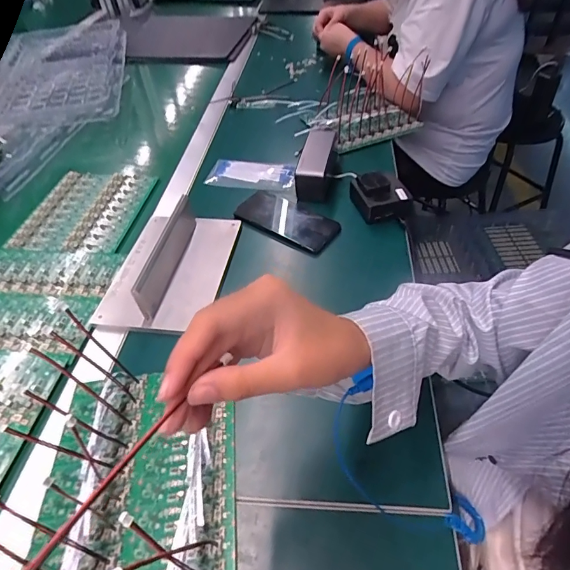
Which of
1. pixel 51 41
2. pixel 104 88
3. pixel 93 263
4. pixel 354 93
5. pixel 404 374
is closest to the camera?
pixel 404 374

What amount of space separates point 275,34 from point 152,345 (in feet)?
2.959

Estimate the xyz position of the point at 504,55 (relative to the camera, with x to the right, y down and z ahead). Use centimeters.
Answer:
(48.1, -50.4, 85.3)

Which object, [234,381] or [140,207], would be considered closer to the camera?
[234,381]

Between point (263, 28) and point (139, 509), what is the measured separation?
1.110 metres

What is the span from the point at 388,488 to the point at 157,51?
1.325m

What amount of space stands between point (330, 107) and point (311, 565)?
2.300 ft

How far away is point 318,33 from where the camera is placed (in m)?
0.958

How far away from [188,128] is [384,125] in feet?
3.519

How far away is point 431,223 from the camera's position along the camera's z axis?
1.031m

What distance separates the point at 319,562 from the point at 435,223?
2.838ft

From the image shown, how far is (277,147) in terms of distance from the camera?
0.838 metres

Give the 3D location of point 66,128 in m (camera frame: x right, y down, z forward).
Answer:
(-0.416, -0.300, 0.793)

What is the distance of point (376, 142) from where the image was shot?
0.719 metres

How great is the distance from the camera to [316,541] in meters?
0.351

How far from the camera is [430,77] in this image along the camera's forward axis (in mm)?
765

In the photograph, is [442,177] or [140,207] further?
[442,177]

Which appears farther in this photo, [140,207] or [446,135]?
[446,135]

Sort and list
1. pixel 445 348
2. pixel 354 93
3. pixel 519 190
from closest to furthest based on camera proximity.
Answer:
pixel 445 348, pixel 354 93, pixel 519 190

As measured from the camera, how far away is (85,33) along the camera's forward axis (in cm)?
108.0

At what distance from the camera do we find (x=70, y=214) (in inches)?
25.17

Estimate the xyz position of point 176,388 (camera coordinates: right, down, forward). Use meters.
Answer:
(-0.052, 0.049, 0.202)

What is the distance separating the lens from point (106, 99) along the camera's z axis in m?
0.796
